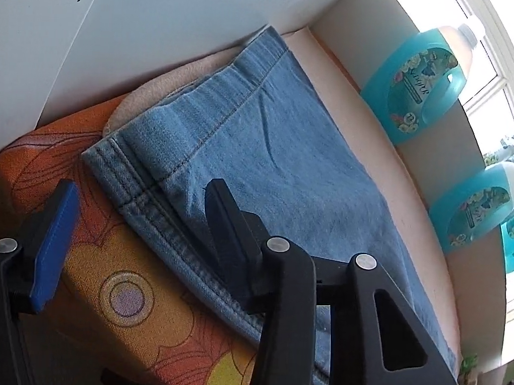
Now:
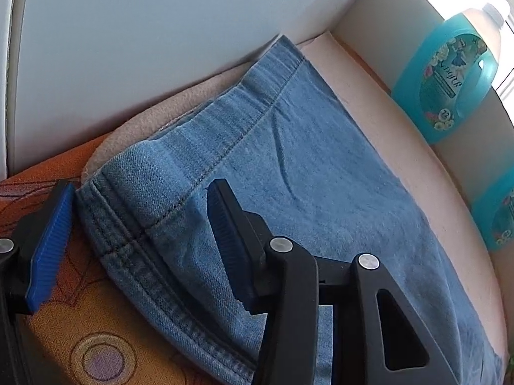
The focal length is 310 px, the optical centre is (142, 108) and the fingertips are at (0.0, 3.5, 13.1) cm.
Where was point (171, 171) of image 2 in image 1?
[180, 132]
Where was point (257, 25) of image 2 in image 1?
[249, 14]
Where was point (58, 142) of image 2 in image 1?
[86, 96]
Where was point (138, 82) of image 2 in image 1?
[154, 52]
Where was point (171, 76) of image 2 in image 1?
[175, 51]
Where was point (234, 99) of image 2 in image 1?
[228, 77]
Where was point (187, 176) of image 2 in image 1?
[194, 136]
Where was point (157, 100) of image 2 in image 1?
[165, 70]
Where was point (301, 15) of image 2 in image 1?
[287, 10]
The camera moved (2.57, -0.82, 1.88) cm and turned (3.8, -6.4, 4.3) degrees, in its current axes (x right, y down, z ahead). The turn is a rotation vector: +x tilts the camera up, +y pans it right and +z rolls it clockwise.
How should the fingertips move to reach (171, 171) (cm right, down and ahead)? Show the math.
Same point in image 1: (180, 132)
Lens distortion: small
With the camera's turn undone = (180, 132) rotated by (-3.8, 6.4, -4.3) degrees = (219, 149)
Shift in x = 219 - 171 = 48 px
Pixels from centre = 219 - 142 = 77 px
Depth = (focal length * move right - pixels from centre * move ahead) / shift = (310 * 2.57 - 77 * 1.88) / 48 = (796.7 - 144.76) / 48 = 651.94 / 48 = 13.6 cm
Right of the camera = (x - centre x) * depth / focal length = (171 - 142) * 13.6 / 310 = 1.3 cm
Down from the camera = (y - centre y) * depth / focal length = (171 - 108) * 13.6 / 310 = 2.8 cm
From the fingertips = (right, down, depth) - fingertips = (1.3, 2.8, 13.6) - (0.0, 3.5, 13.1) = (1.3, -0.7, 0.5) cm
Between the fingers? maybe
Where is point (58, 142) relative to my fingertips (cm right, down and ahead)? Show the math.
Same point in image 1: (86, 96)
Lens distortion: small
With the camera's turn undone = (86, 96) rotated by (-3.8, 6.4, -4.3) degrees = (121, 119)
Shift in x = 121 - 58 = 63 px
Pixels from centre = 121 - 142 = -21 px
Depth = (focal length * move right - pixels from centre * move ahead) / shift = (310 * 2.57 - (-21) * 1.88) / 63 = (796.7 - (-39.48)) / 63 = 836.18 / 63 = 13.3 cm
Right of the camera = (x - centre x) * depth / focal length = (58 - 142) * 13.3 / 310 = -3.6 cm
Down from the camera = (y - centre y) * depth / focal length = (142 - 108) * 13.3 / 310 = 1.5 cm
From the fingertips = (right, down, depth) - fingertips = (-3.6, 1.5, 13.3) - (0.0, 3.5, 13.1) = (-3.6, -2.0, 0.2) cm
Between the fingers? no
